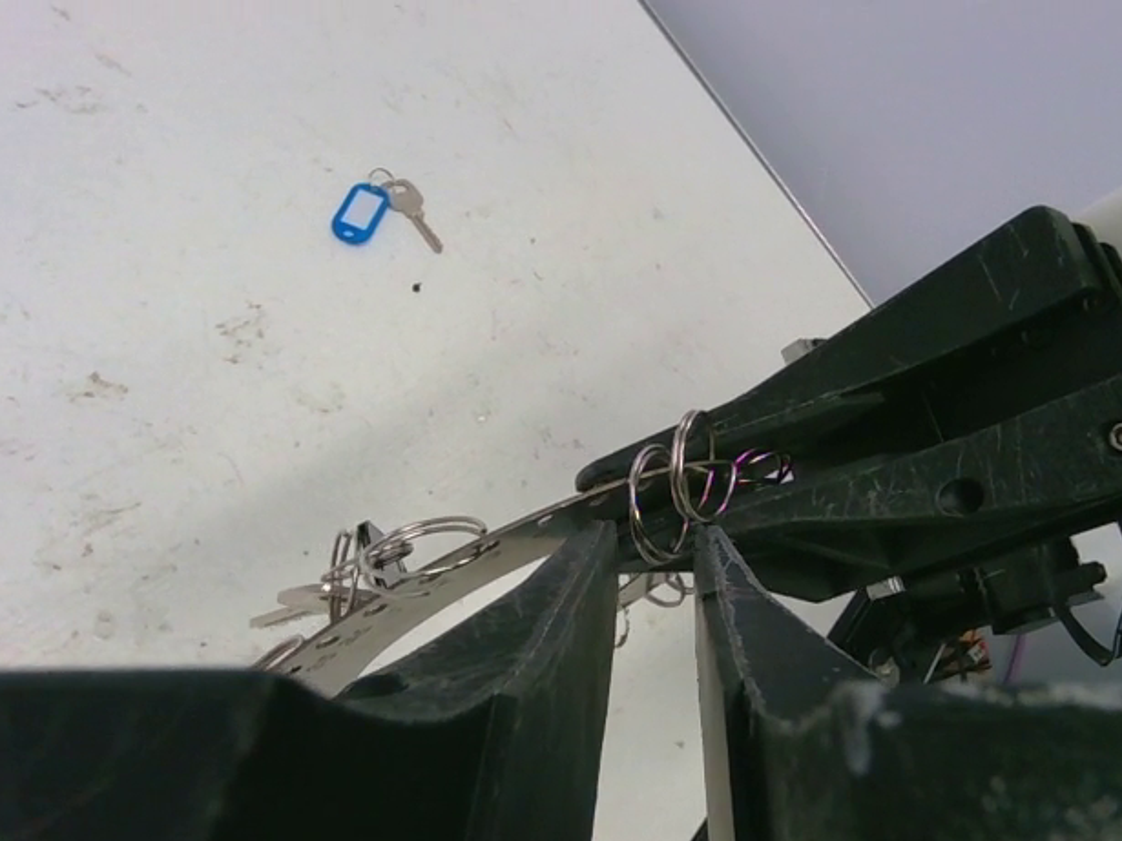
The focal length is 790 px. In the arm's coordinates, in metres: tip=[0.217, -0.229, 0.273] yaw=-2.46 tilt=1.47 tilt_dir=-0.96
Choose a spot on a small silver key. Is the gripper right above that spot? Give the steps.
Small silver key: pixel (404, 192)
Going straight down, the gripper lands at: (302, 755)
Gap right in the image ≈ -0.027 m (measured in the arm's xy plane; from this camera angle, the point appears right of the landing spot)
Gap up in the image ≈ 0.326 m
Image right, in the arm's axes = (cos(yaw), sin(yaw)) = (cos(-2.46), sin(-2.46)) = (-0.777, -0.630)
Image up, in the arm's axes = (-sin(yaw), cos(yaw)) = (0.630, -0.777)
Move = gap right * image right + gap up * image up = -0.027 * (-0.777, -0.630) + 0.326 * (0.630, -0.777) = (0.226, -0.236) m
Target = tip + move = (0.217, -0.229) + (0.226, -0.236) = (0.443, -0.465) m
Distance to move = sqrt(0.226^2 + (-0.236)^2) = 0.327 m
Lined up (within 0.02 m)? 0.327 >= 0.02, so no
